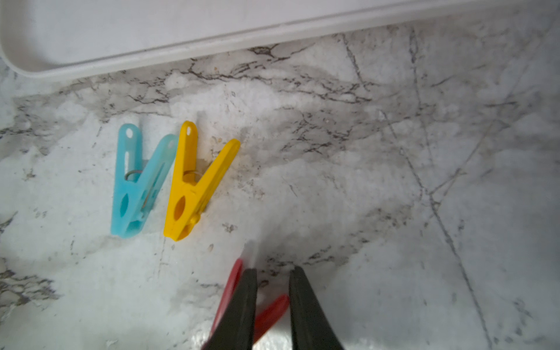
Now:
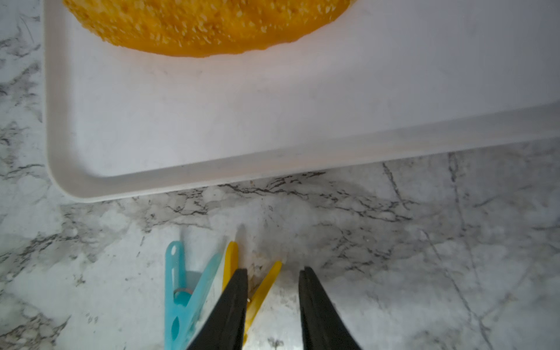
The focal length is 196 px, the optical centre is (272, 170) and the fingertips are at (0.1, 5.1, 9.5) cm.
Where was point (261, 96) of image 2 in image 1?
out of view
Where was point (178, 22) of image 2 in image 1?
out of view
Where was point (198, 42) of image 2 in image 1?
out of view
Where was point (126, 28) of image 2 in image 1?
out of view
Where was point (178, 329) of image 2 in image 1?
[127, 206]
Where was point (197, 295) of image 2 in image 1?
[149, 172]
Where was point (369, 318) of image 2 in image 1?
[324, 198]
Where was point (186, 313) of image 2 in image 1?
[136, 189]
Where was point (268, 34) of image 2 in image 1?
out of view
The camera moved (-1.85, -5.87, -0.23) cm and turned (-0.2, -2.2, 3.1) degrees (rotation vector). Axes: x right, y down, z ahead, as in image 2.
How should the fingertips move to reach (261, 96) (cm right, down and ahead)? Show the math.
Match in image 1: out of view, so can't triangulate
Depth by eye: about 11.3 cm
Right of the camera: about -0.7 cm
Down from the camera: about -4.0 cm
Offset = (right, down, depth) - fingertips = (-0.7, -4.0, 11.3) - (0.1, 5.1, 9.5) = (-0.8, -9.1, 1.8) cm
Between the fingers? no
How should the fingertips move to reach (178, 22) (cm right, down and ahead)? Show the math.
Match in image 1: out of view, so can't triangulate
Depth by eye: about 9.1 cm
Right of the camera: about -4.4 cm
Down from the camera: about -6.4 cm
Offset = (right, down, depth) - fingertips = (-4.4, -6.4, 9.1) - (0.1, 5.1, 9.5) = (-4.5, -11.5, -0.4) cm
Between the fingers? no
